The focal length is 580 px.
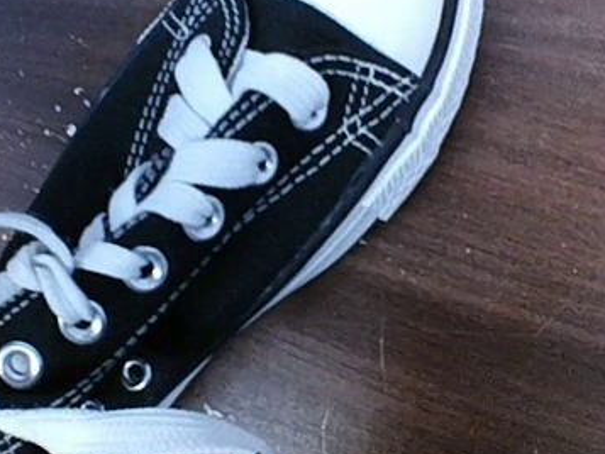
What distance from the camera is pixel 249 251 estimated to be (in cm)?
12.7

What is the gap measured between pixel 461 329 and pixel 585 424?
0.145 feet

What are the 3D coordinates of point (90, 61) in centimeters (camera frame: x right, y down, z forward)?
(-7.7, -5.9, 19.3)

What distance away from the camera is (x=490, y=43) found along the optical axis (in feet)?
0.528

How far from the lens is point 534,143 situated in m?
0.153

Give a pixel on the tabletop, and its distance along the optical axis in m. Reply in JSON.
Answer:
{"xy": [592, 283], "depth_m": 0.143}

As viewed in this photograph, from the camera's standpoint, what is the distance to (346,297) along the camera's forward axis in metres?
0.158

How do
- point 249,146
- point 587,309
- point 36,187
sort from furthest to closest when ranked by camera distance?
point 36,187
point 587,309
point 249,146

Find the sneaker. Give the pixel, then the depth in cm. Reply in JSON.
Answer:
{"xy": [270, 97], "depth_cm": 12.0}

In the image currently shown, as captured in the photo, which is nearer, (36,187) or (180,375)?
(180,375)

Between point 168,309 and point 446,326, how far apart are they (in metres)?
0.074

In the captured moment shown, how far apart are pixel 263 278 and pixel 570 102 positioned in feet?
0.332

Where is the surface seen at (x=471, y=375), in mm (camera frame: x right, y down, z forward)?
(45, 40, 146)

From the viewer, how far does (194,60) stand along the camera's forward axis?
130 millimetres

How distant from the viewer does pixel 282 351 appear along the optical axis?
0.159 m

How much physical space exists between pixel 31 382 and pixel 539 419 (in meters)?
0.124

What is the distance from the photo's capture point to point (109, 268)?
109mm

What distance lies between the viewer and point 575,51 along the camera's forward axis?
155mm

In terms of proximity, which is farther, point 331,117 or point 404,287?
point 404,287

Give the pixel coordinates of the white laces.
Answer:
(119, 436)
